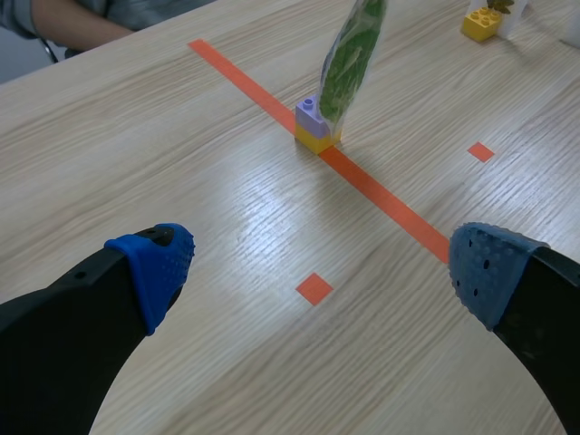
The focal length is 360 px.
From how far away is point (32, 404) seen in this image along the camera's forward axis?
0.207ft

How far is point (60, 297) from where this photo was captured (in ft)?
0.22

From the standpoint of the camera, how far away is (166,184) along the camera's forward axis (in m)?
0.32

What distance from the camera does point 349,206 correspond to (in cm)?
30.6

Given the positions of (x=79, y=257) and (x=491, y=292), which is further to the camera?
(x=79, y=257)

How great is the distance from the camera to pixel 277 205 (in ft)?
1.00

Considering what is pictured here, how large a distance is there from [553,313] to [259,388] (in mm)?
191

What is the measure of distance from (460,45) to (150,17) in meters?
0.49

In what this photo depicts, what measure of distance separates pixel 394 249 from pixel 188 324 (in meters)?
0.17

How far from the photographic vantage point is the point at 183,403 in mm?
223

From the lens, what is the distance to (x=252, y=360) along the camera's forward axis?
23.8 cm

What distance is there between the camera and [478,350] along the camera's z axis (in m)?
0.24

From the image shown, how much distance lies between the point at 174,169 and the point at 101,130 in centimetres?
9.4

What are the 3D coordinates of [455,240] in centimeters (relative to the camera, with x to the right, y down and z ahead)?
(5.0, 0.5, 11.0)

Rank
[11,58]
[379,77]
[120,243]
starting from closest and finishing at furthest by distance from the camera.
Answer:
[120,243]
[379,77]
[11,58]

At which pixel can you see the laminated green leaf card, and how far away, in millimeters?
(349, 59), 257 millimeters

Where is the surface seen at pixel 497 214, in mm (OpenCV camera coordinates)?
(175, -9, 304)

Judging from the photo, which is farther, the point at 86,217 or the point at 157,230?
the point at 86,217
